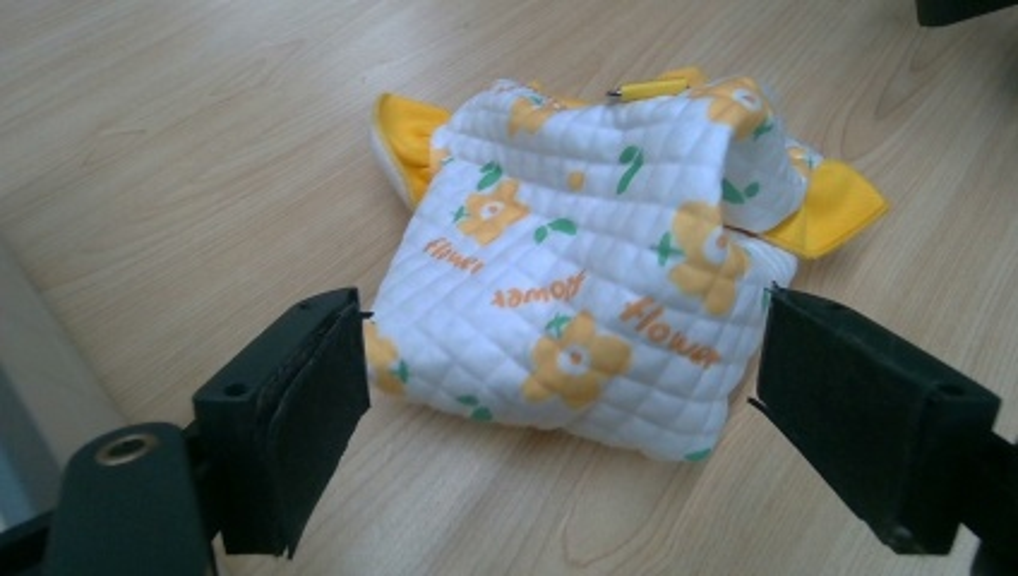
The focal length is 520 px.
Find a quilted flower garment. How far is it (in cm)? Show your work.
Pixel: (570, 306)
Opposite edges: (553, 428), (621, 104)
Apparent size = sqrt((621 - 553)^2 + (428 - 104)^2) = 331 px
True size: about 10.4 cm
Distance = focal length * true size / apparent size = 520 * 10.4 / 331 = 16.3 cm
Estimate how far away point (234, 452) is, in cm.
6.4
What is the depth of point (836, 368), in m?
0.08
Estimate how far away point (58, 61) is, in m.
0.29
